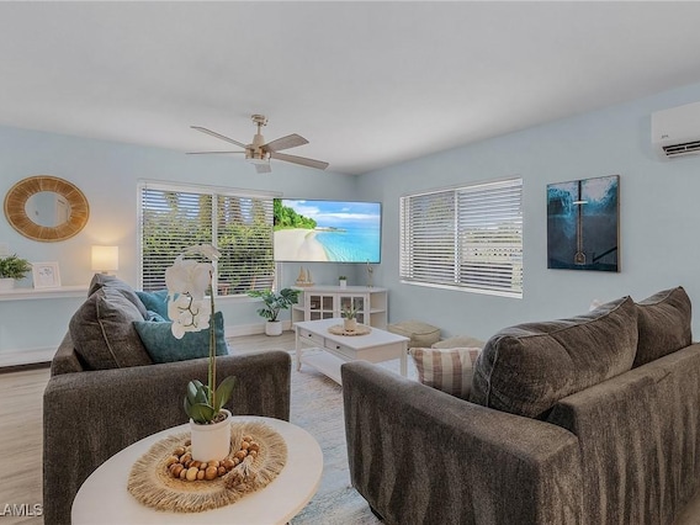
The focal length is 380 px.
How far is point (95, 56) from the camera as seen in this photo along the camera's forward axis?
7.46 feet

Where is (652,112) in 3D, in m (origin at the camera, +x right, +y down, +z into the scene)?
(2.21, -1.10, 2.74)

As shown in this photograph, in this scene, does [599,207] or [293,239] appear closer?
[599,207]

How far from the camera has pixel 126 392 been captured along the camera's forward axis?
4.88 ft

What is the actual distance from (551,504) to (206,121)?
3573 millimetres

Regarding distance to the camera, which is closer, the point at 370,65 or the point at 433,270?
the point at 370,65

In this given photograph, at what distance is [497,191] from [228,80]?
2779 millimetres

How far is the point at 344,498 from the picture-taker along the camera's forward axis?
178 cm

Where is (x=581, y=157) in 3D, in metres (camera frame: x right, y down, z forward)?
(1.96, -0.89, 3.17)

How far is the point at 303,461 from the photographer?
44.2 inches

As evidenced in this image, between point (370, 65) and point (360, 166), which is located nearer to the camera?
point (370, 65)

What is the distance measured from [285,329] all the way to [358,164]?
255cm

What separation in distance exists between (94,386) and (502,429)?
4.81ft

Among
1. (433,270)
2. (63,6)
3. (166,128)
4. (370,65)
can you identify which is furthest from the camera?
(433,270)

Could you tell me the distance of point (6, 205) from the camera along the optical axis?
12.2 ft

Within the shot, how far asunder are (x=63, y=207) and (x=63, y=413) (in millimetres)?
3451

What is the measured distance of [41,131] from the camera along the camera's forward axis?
3.82 meters

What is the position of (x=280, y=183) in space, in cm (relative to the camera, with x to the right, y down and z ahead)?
(-98, -112, 532)

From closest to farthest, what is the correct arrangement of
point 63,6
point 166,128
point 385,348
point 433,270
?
1. point 63,6
2. point 385,348
3. point 166,128
4. point 433,270

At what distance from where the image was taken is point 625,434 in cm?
120

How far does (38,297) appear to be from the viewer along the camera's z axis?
3.58m

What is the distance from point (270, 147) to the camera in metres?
3.04

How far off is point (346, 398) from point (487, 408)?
70cm
